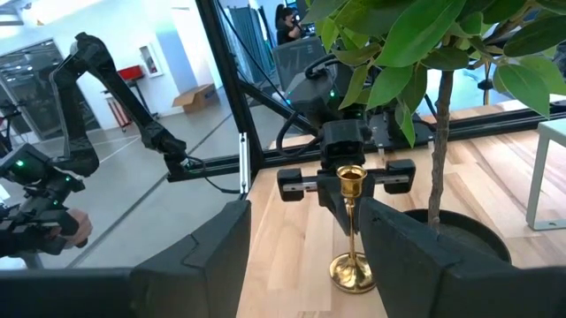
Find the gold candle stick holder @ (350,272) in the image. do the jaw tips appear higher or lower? In the image, the jaw tips appear higher than the gold candle stick holder @ (350,272).
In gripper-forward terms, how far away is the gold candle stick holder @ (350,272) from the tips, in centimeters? Around 21.6 cm to go.
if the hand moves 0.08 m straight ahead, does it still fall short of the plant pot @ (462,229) Yes.
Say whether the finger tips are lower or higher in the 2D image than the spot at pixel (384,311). The finger tips are higher in the 2D image.
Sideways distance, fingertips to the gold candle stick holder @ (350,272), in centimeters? I'd say 8.5 cm right.
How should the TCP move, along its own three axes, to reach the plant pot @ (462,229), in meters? It's 0.183 m right, 0.118 m down and 0.160 m forward in the gripper's frame.
